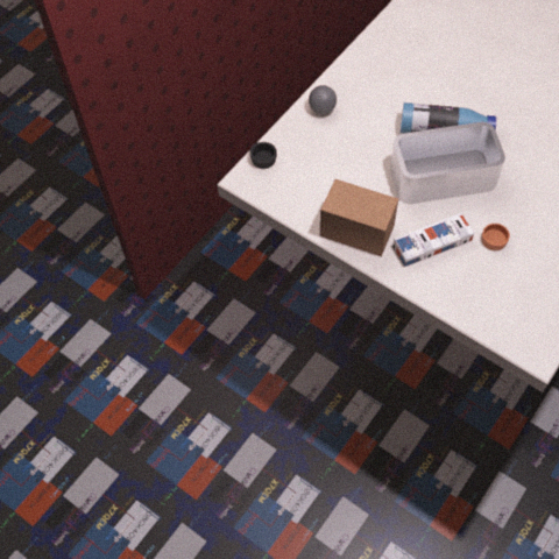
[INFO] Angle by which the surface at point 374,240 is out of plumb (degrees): 0 deg
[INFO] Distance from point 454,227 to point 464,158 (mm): 130mm
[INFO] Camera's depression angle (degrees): 60 deg
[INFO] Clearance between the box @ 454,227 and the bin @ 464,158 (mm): 39mm
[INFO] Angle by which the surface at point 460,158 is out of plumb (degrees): 89 deg
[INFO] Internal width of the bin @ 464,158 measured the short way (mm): 64mm
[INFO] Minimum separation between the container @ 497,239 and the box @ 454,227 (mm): 12mm
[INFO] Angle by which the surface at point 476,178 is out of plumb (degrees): 0 deg
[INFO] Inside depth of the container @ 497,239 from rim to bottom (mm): 12mm
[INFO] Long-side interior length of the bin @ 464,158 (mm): 131mm
